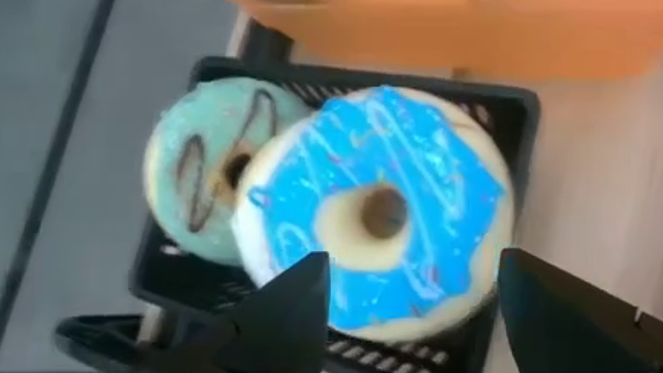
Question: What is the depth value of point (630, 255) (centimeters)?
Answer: 18.7 centimeters

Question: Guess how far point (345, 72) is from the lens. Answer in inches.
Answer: 8.0 inches

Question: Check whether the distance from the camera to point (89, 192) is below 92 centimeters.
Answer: No

